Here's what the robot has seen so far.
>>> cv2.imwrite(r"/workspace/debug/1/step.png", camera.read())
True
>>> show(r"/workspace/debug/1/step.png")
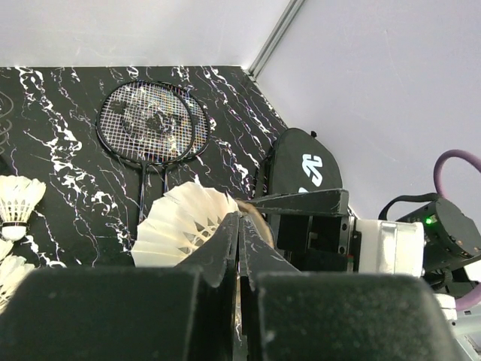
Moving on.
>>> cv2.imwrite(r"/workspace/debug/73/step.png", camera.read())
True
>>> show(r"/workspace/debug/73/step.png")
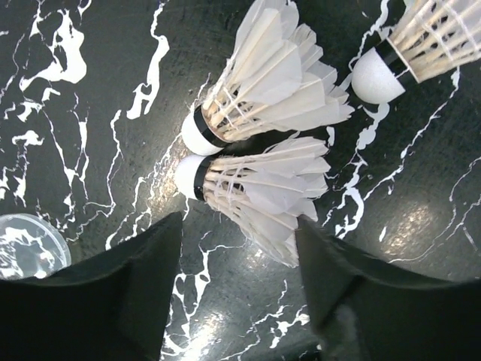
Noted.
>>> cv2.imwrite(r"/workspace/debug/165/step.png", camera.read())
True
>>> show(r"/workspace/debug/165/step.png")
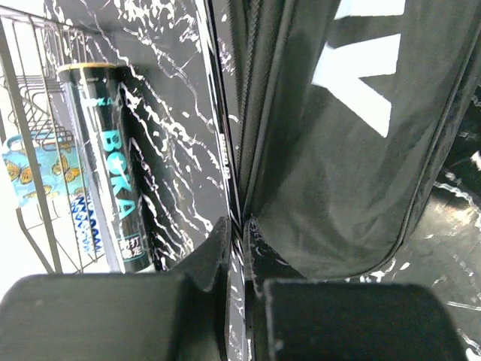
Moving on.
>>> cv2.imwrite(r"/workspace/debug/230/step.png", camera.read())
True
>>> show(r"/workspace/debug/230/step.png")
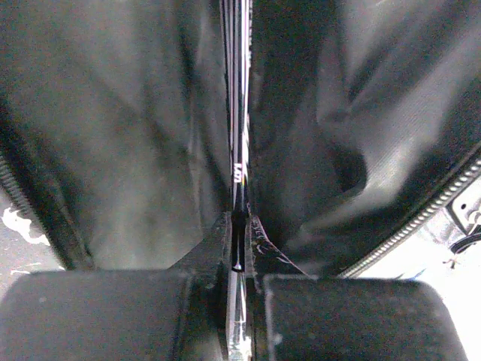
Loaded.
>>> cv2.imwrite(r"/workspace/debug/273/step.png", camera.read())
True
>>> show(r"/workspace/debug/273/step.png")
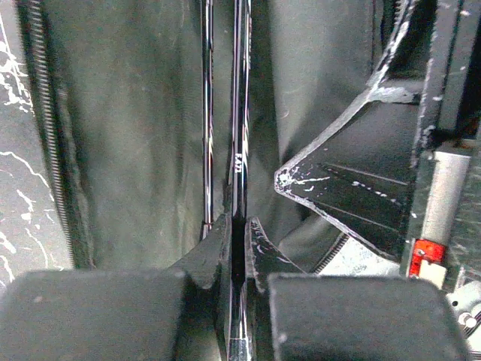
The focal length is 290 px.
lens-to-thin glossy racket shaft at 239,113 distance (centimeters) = 13.1
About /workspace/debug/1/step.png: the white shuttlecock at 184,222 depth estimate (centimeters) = 16.3
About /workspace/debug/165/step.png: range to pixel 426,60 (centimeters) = 15.1
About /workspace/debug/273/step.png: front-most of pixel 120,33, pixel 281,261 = pixel 281,261
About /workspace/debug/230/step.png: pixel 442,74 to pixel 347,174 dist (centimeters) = 11.0
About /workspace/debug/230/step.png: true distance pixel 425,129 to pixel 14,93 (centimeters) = 29.2
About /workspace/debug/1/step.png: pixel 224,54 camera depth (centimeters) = 86.8
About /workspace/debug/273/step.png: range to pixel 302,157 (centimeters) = 14.4
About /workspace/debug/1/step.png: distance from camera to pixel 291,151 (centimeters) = 78.2
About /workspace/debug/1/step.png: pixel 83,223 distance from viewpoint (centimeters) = 46.1
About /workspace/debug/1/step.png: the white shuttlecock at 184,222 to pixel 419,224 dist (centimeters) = 16.1
